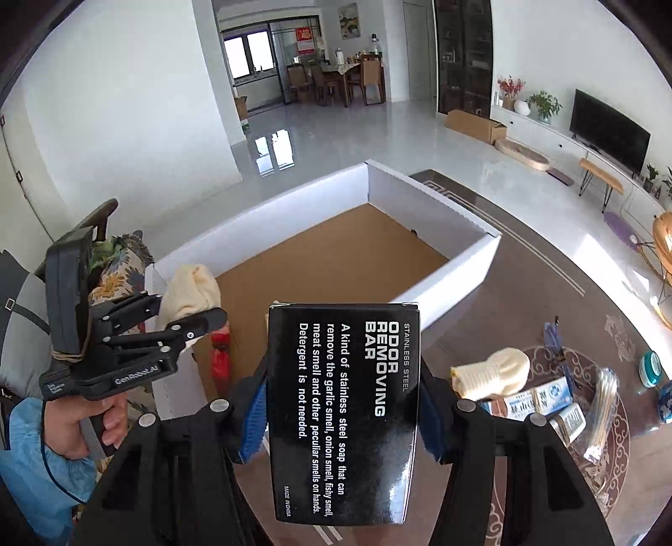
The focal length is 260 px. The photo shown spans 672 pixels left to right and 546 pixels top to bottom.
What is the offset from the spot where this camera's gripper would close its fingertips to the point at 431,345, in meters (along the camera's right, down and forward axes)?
(0.123, 0.042, 0.206)

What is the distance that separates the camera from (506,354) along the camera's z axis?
0.270 m

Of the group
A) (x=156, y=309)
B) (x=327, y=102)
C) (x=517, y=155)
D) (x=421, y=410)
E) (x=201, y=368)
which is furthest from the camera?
(x=327, y=102)

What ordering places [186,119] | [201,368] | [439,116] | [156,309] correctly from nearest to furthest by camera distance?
1. [156,309]
2. [201,368]
3. [186,119]
4. [439,116]

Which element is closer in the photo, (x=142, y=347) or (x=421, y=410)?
(x=421, y=410)

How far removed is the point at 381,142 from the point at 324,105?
2421mm

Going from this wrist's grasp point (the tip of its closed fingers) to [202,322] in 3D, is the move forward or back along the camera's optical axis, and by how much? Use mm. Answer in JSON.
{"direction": "forward", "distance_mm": 53}

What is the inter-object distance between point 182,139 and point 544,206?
2.654m

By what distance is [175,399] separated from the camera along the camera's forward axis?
0.763ft

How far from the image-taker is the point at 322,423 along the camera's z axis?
0.291ft

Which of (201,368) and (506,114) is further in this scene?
(506,114)

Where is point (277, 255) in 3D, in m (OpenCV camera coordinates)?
(-0.119, -0.061, 0.475)

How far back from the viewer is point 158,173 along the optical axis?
4.635 ft

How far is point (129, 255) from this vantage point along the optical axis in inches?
30.23

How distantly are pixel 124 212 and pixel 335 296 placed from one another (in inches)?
79.12

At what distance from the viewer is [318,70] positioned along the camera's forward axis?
3.216 meters

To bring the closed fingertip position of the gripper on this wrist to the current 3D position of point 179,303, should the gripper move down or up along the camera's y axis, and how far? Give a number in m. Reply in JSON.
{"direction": "up", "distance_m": 0.025}

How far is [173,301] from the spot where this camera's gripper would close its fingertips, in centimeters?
14.4

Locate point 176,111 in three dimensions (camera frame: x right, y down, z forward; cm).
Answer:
(-113.7, -123.0, 119.9)

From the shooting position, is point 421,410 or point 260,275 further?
point 260,275

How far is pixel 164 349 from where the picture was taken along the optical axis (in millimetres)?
147

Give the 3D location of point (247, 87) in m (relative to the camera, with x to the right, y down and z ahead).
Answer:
(-1.883, -4.073, 3.793)

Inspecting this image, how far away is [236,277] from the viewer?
452 mm

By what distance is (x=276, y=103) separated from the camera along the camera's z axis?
4277 millimetres

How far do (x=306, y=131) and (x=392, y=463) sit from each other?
132.08 inches

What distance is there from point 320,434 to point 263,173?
232.3 centimetres

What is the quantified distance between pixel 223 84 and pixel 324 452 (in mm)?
3540
